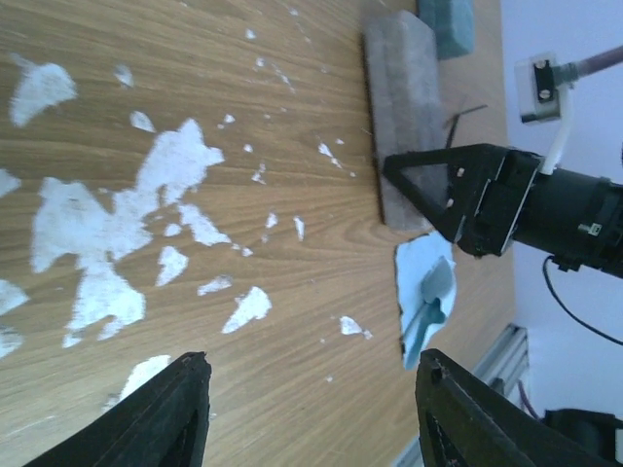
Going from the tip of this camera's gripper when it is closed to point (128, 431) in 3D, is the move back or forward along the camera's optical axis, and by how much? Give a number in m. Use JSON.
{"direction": "back", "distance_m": 0.037}

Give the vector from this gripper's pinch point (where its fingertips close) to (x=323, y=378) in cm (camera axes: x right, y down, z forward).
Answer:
(0.8, 5.9, 15.7)

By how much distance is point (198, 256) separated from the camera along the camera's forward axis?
0.180 metres

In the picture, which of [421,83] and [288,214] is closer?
[288,214]

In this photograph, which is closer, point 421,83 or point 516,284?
point 421,83

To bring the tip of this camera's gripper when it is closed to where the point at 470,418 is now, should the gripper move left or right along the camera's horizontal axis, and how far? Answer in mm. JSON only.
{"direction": "right", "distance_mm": 26}

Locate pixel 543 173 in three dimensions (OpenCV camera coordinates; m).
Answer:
(0.154, -0.042, 0.249)

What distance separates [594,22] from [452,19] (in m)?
0.428

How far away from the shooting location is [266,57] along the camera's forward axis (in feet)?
0.708

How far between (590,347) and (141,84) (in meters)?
0.795

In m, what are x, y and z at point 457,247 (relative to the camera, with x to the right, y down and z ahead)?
(0.173, 0.012, 0.449)

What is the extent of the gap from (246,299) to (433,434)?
0.441 ft

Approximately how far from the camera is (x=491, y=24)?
58.6 cm

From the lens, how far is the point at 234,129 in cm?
19.8

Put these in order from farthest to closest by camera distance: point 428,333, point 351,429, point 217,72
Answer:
point 428,333, point 351,429, point 217,72

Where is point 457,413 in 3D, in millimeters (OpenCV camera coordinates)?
(27, 32, 69)

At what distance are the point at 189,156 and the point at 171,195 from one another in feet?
0.068

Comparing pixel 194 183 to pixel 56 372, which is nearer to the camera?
pixel 56 372

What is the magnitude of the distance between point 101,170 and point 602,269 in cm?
28.3

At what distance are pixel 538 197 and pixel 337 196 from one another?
5.15 inches

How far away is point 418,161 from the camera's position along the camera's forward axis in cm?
27.6

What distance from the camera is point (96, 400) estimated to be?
14.5 centimetres

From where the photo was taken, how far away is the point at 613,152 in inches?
23.67

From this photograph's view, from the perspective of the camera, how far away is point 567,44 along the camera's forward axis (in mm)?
628

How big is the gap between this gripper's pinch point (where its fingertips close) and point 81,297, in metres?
0.099

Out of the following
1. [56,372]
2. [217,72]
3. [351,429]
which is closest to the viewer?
[56,372]

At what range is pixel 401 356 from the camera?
13.27 inches
